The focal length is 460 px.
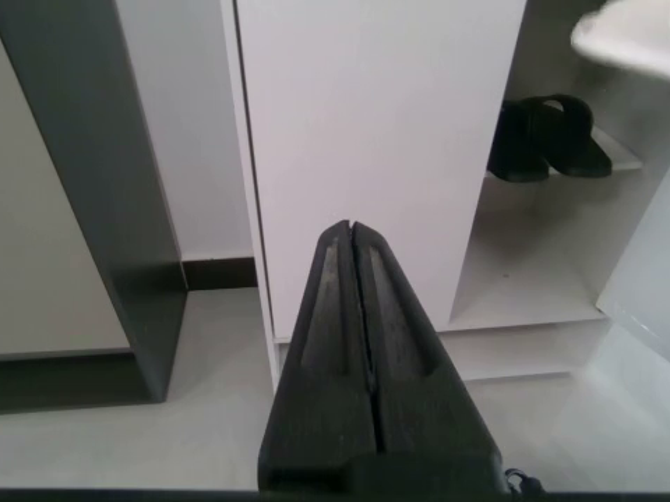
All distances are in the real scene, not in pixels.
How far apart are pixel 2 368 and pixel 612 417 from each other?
920mm

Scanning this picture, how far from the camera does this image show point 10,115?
0.387m

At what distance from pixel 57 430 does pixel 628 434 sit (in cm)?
82.8

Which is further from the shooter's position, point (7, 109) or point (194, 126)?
point (194, 126)

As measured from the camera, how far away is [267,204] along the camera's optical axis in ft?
1.555

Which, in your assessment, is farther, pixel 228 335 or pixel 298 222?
pixel 228 335

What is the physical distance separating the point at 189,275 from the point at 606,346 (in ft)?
2.324

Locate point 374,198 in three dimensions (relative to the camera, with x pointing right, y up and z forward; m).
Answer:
(0.041, 0.055, 0.482)

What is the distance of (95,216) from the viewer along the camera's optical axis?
1.597 feet

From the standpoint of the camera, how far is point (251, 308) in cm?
83.3

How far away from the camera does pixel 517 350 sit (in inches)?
27.63

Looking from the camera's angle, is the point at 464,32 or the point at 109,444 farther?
the point at 109,444

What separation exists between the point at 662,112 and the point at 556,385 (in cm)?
41.4

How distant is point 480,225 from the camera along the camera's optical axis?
2.585ft

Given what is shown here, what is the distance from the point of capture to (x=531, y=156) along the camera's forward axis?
55.0cm

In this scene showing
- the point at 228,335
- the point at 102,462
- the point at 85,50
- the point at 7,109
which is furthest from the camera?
the point at 228,335

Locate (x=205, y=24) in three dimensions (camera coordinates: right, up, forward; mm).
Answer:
(-173, 303, 598)

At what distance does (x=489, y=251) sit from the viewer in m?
0.740

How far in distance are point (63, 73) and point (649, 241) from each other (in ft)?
2.212

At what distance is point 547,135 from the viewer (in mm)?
588

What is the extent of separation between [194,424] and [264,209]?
36.8cm

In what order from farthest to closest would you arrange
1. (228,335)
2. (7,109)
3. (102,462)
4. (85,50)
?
1. (228,335)
2. (102,462)
3. (85,50)
4. (7,109)

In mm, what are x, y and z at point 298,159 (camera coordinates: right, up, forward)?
(-37, 90, 445)
